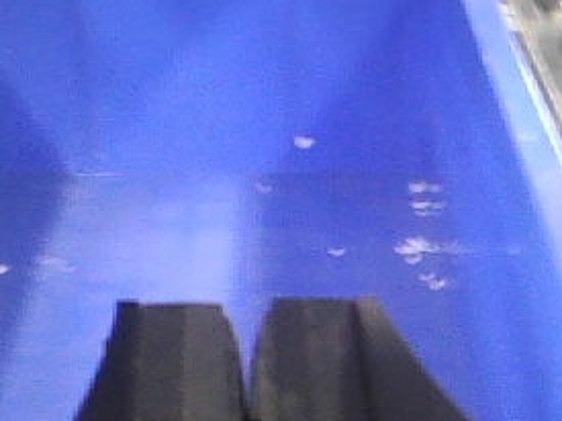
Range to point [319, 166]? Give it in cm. approximately 69 cm
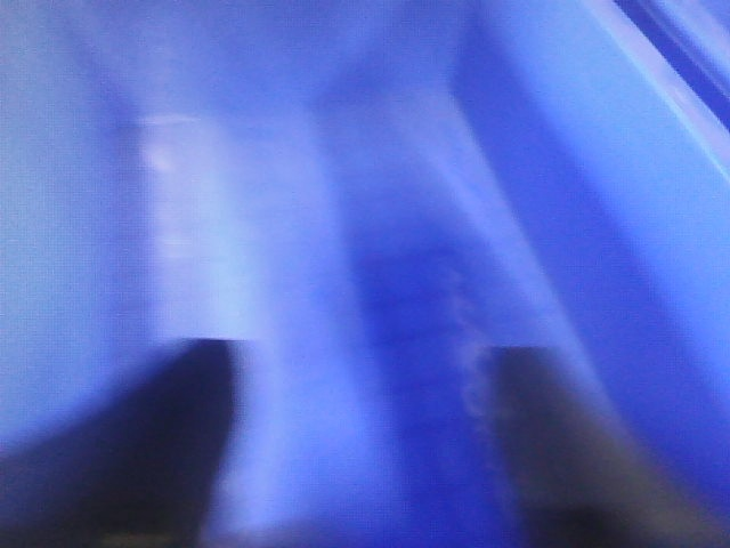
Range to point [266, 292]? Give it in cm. approximately 39 cm
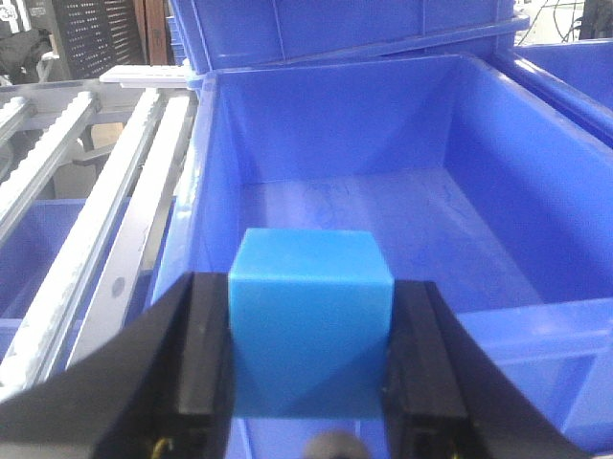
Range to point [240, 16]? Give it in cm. approximately 60 cm
